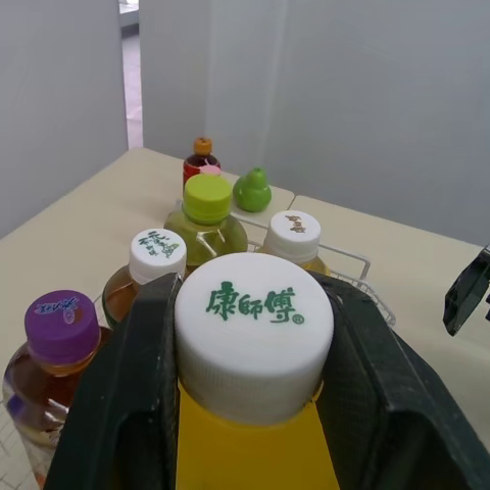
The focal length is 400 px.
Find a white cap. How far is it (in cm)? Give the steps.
Position in the image: (255, 316)
Edges: (254, 253), (254, 424)
Apparent span = 424 - 253 = 171 px
True span ≈ 3.4 cm
Distance = focal length * true span / apparent span = 400 * 3.4 / 171 = 8.0 cm
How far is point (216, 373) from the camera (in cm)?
7.0
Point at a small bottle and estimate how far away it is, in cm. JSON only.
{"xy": [157, 250], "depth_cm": 22.7}
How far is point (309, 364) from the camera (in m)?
0.069
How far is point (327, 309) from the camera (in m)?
0.076
